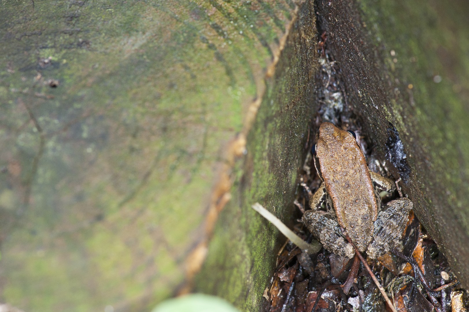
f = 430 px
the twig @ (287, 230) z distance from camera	0.150 m
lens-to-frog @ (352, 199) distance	0.176 m
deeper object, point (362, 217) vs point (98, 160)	point (362, 217)
